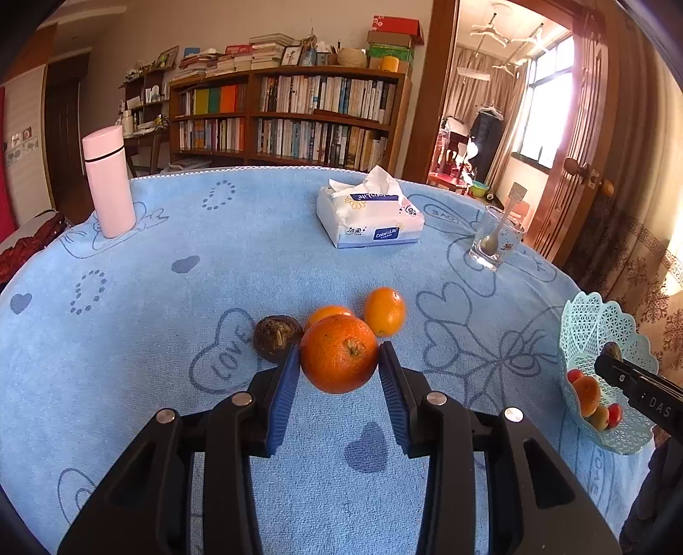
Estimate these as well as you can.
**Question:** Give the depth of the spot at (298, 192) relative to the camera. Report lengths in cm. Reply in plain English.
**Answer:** Roughly 39.4 cm from the viewpoint.

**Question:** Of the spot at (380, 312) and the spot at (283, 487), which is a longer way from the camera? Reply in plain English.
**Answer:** I think the spot at (380, 312).

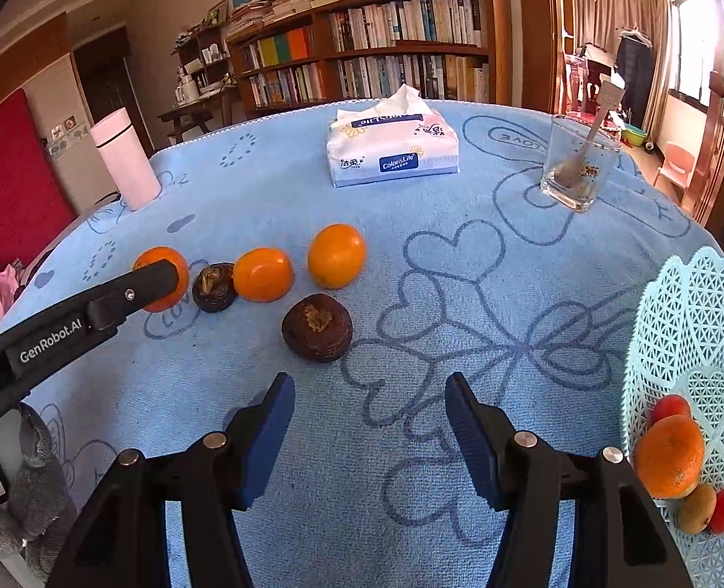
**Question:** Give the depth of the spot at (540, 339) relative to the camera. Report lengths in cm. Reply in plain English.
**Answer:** Roughly 15.9 cm from the viewpoint.

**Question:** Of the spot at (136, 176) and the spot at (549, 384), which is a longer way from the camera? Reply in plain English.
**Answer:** I think the spot at (136, 176).

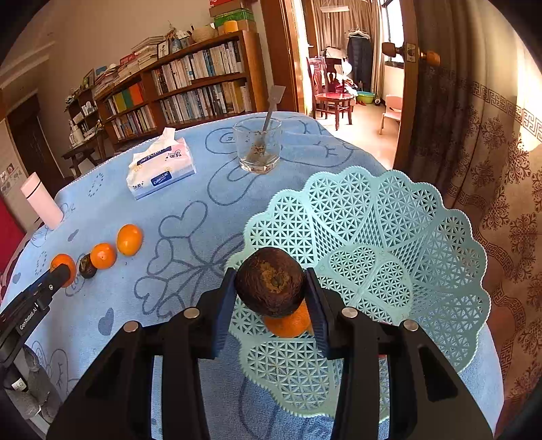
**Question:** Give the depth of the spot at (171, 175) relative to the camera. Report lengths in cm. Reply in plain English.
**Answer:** Roughly 32.7 cm from the viewpoint.

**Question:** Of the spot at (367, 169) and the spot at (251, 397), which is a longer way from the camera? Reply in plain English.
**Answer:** I think the spot at (367, 169).

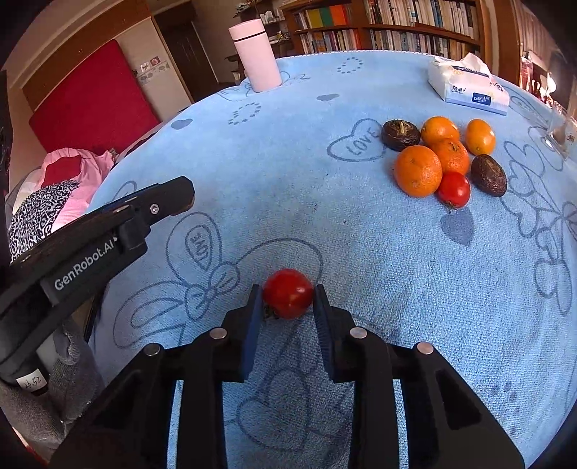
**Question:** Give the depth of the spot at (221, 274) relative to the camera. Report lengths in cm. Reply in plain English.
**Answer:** Roughly 15.7 cm from the viewpoint.

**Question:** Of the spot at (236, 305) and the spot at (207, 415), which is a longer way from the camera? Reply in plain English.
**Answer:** I think the spot at (236, 305).

